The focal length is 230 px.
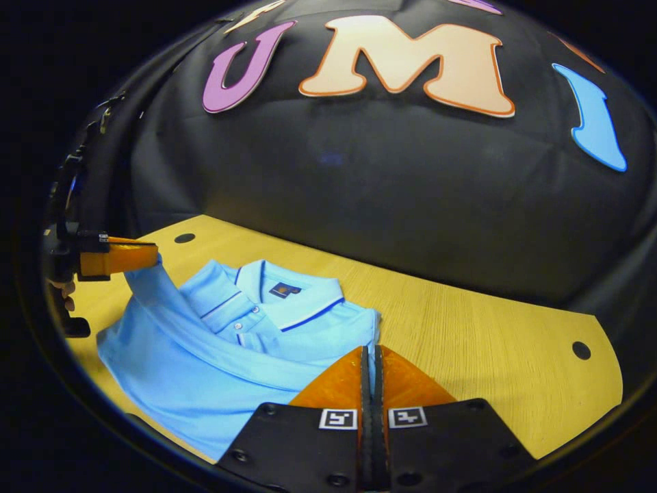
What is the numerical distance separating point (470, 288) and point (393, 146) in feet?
1.06

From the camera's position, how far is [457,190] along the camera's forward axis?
28.4cm

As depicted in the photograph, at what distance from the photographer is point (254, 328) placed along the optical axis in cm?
24.0

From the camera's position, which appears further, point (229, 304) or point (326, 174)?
point (326, 174)

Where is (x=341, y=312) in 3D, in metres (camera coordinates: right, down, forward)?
(0.016, 0.100, 0.282)

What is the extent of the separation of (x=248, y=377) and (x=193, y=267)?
0.938ft

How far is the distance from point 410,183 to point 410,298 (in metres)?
0.21

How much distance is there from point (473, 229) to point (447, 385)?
0.890 ft

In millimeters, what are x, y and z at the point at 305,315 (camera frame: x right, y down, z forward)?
(-33, 100, 272)

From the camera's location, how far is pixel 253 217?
1.584ft

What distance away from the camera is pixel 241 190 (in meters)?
0.46

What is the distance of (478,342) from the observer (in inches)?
8.54

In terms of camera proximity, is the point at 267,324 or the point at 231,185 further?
the point at 231,185

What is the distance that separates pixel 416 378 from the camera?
8.8cm

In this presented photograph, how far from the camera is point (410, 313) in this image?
0.28 metres

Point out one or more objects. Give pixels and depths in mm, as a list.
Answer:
- collar (276, 291): 320 mm
- table (481, 356): 194 mm

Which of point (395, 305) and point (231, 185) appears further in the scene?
point (231, 185)

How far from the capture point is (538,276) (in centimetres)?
26.5
